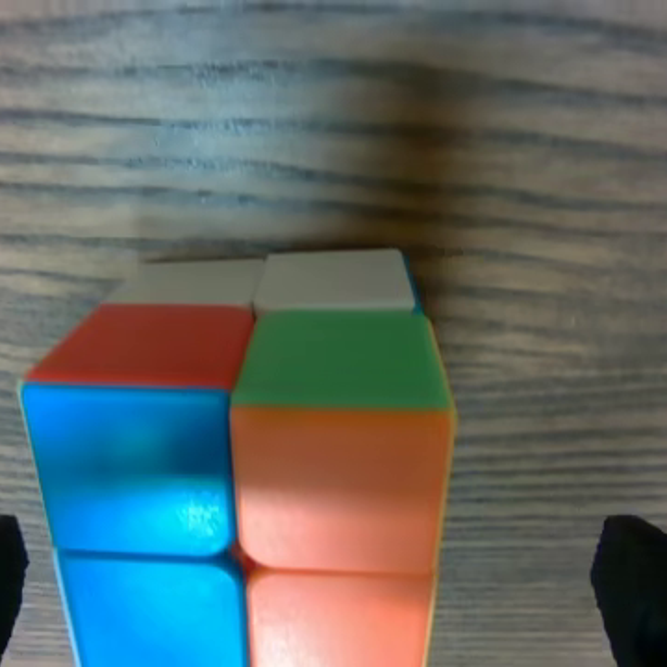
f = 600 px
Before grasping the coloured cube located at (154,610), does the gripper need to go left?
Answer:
Yes.
